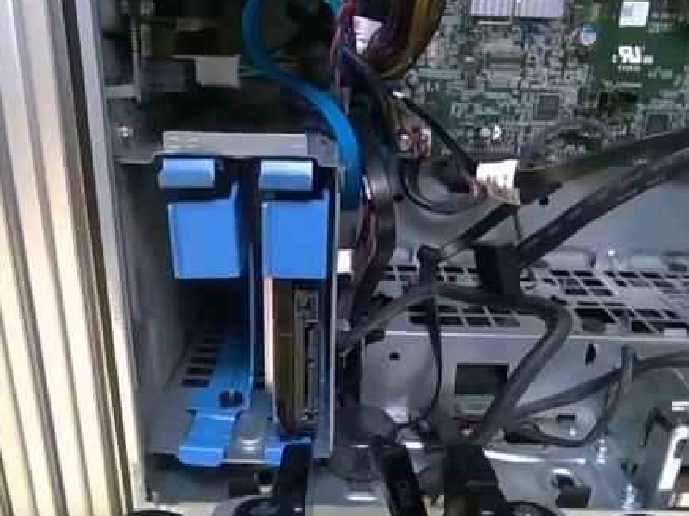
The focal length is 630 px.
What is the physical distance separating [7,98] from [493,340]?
11.21 inches

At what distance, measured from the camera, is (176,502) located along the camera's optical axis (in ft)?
0.728

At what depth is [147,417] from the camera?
23.3 centimetres

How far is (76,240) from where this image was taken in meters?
0.366

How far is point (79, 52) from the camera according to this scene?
0.552 feet

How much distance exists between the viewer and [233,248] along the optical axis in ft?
0.663

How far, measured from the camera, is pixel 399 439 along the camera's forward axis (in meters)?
0.271

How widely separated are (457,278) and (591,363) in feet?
0.276

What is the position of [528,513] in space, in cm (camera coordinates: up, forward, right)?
(-4.6, 11.0, 3.3)

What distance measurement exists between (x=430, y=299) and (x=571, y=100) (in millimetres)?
132

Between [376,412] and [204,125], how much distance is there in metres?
0.141

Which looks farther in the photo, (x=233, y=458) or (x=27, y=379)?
(x=27, y=379)

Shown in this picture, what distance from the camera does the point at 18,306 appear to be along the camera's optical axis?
37.6 cm

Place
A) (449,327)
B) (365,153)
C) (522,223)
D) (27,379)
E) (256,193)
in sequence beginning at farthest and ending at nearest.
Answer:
(27,379) → (522,223) → (449,327) → (365,153) → (256,193)

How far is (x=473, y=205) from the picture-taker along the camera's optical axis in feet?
1.088

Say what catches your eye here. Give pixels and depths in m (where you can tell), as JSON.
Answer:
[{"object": "blue cable", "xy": [342, 127]}, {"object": "disk", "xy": [299, 357], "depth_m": 0.223}, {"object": "black wire connector", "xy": [400, 491]}]

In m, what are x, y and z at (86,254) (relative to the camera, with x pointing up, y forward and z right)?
(0.002, 0.368, -0.154)

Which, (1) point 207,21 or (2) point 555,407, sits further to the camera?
(2) point 555,407
